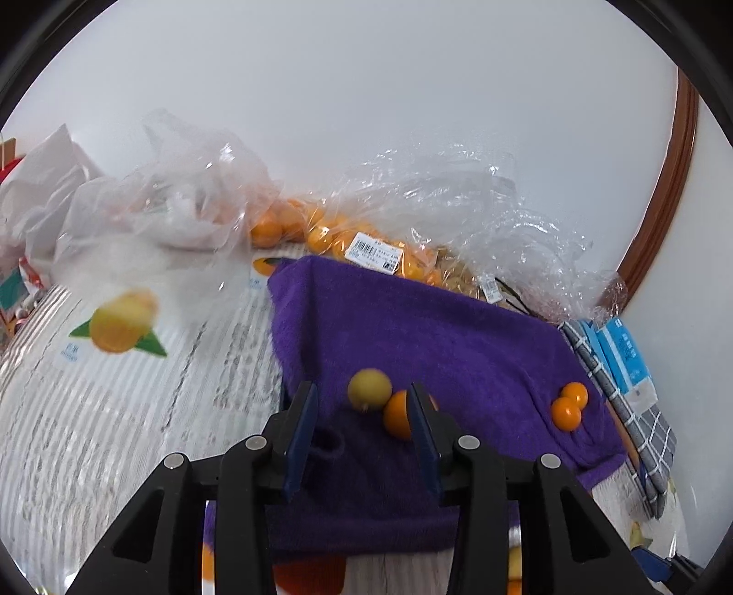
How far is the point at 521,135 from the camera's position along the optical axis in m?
0.313

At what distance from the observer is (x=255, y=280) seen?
0.240 meters

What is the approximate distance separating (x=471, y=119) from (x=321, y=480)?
17.29 inches

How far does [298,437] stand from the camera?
8.3cm

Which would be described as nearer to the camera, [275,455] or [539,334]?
[275,455]

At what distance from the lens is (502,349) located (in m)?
0.278

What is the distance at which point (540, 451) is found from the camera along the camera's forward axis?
0.609 ft

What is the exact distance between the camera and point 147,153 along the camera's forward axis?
0.271 m

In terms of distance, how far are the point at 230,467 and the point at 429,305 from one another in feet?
0.759

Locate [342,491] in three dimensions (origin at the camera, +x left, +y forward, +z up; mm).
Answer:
(10, 128, -91)

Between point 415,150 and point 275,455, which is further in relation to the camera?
point 415,150

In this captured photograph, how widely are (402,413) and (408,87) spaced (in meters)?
0.377

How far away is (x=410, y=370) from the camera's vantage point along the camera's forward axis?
214 millimetres

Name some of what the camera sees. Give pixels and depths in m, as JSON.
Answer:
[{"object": "purple towel", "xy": [458, 339], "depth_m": 0.271}, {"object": "orange", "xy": [397, 414], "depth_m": 0.153}, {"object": "yellow-green fruit", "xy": [369, 389], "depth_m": 0.160}]

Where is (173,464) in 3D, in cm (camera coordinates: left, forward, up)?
(5.6, 6.2, -4.4)

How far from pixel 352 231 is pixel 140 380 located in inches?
10.28

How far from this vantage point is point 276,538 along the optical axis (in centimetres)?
7.9

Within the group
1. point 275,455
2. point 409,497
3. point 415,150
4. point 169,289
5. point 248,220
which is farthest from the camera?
point 415,150
